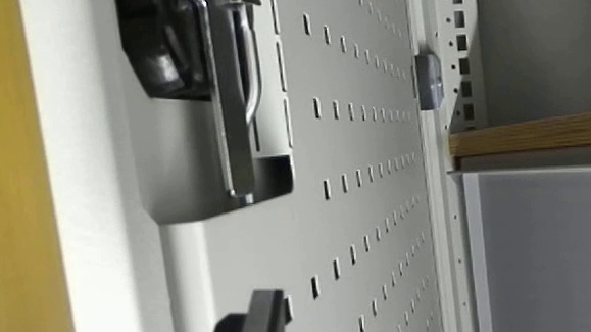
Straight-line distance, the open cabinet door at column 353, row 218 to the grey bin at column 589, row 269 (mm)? approx. 256 millimeters
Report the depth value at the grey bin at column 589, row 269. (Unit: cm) approx. 53.8 centimeters
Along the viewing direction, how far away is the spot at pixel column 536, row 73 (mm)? approx. 822 millimeters
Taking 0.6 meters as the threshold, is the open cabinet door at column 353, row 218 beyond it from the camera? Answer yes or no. no
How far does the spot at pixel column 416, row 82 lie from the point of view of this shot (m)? approx. 0.780 meters
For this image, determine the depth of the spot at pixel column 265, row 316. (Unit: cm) approx. 14.5 centimeters
